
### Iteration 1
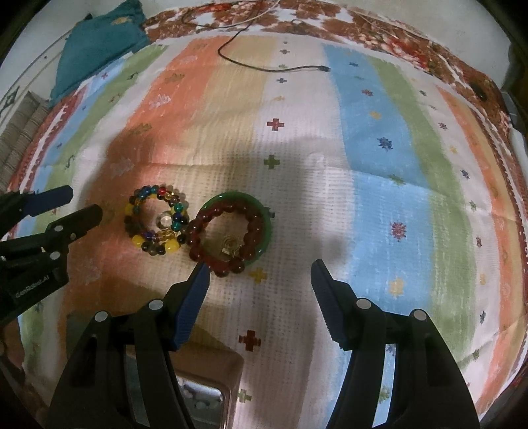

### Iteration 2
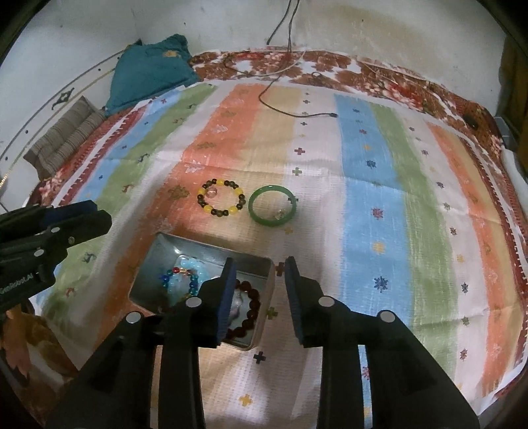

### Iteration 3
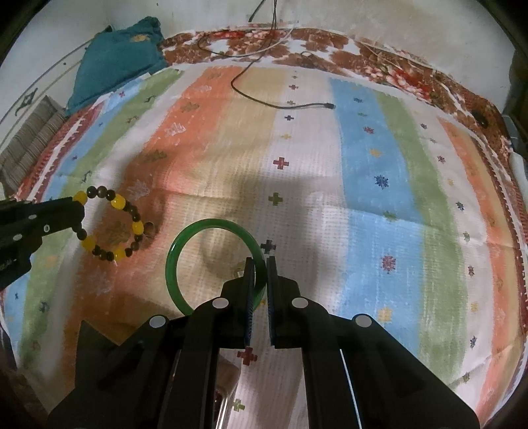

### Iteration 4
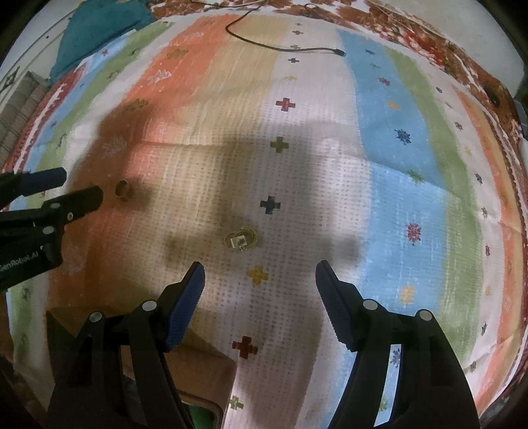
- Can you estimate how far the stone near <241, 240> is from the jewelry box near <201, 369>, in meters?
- 0.11 m
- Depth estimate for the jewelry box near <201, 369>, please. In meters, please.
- 0.12 m
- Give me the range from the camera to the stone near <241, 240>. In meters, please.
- 0.15 m
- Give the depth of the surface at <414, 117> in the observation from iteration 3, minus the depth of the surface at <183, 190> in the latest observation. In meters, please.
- 0.18 m
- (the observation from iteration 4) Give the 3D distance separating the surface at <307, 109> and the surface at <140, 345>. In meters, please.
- 0.23 m
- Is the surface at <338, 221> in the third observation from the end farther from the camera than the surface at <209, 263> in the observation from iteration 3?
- yep
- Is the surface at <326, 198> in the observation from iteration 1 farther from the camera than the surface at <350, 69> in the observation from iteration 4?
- nope
